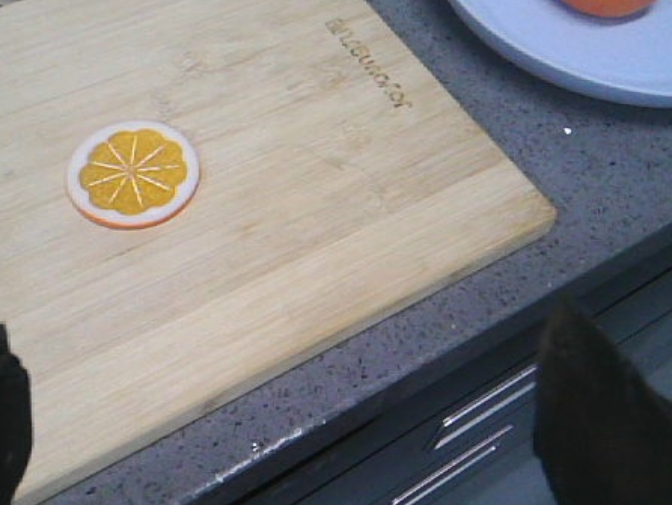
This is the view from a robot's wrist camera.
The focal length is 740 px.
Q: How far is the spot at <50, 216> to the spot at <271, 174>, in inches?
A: The distance is about 3.8 in.
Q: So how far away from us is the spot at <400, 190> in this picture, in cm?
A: That's 33.3 cm.
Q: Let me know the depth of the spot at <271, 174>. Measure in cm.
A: Looks like 33.2 cm.
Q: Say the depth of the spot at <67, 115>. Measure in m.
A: Close to 0.338 m.
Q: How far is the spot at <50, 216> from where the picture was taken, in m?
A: Looks like 0.308 m.
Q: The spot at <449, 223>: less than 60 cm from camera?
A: Yes
